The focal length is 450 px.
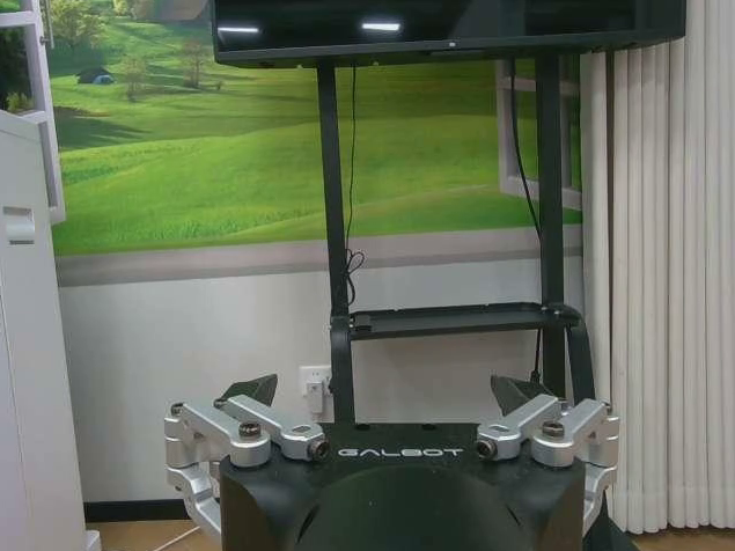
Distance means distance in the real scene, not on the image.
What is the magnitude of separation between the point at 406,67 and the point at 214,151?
54.7 centimetres

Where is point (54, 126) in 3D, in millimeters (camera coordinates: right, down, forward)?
(-834, -397, 1195)

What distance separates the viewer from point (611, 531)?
37.65 inches

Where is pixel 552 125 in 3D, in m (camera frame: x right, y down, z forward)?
(0.431, -0.349, 1.059)

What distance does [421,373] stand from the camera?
1244 millimetres

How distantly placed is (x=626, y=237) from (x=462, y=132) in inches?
18.68

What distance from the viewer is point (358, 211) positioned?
120.7 centimetres

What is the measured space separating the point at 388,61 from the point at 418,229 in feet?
1.376

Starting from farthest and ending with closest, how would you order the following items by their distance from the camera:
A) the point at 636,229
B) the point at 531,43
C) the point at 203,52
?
the point at 203,52 → the point at 636,229 → the point at 531,43

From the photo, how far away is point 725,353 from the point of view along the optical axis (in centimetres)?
107.3

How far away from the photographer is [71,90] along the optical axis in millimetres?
1186

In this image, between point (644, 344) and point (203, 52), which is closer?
point (644, 344)

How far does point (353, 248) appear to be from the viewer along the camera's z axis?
121.5 cm

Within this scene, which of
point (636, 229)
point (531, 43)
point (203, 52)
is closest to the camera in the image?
point (531, 43)

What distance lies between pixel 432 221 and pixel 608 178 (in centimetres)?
42.7

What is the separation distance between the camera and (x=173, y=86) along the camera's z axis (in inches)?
46.57

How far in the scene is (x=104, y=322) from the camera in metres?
1.242

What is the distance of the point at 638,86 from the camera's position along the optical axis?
1032mm

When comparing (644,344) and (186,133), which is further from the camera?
(186,133)

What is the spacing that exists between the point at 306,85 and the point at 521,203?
643mm

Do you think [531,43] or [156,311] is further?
[156,311]

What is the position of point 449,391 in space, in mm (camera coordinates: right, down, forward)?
(226, 322, 1248)

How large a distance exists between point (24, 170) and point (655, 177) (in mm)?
1366
